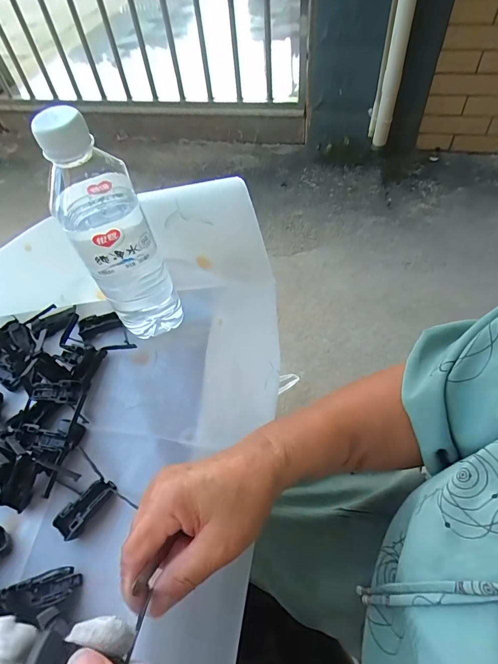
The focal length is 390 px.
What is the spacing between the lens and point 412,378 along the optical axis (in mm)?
314

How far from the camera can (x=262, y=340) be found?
1.204 feet

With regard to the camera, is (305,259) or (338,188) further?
(338,188)

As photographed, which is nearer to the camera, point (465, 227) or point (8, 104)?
point (465, 227)

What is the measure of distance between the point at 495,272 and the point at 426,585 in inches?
43.45

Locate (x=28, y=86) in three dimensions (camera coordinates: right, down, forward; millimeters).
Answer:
(-956, -1065, 1676)

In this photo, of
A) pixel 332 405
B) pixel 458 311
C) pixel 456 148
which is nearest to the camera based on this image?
pixel 332 405

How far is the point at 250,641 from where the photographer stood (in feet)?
1.30

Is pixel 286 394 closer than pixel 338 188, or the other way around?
pixel 286 394

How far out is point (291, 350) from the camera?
99.4cm

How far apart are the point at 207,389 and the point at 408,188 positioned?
4.119 ft

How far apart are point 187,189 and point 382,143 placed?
1324mm

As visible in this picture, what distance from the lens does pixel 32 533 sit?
30.3 centimetres

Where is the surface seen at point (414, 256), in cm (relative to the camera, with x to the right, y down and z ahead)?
(49.3, -22.6, 114.9)

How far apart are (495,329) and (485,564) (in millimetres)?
143

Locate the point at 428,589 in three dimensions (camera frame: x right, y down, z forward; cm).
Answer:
(10.1, 14.5, 21.7)

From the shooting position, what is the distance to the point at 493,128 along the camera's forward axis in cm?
129.1

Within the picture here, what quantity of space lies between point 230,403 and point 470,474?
0.647 feet

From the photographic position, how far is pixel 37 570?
0.29 m

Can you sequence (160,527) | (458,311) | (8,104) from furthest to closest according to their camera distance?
(8,104)
(458,311)
(160,527)

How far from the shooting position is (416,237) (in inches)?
47.58

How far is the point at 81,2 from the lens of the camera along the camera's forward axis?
140.0 cm

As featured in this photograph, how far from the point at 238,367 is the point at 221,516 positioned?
0.514 ft
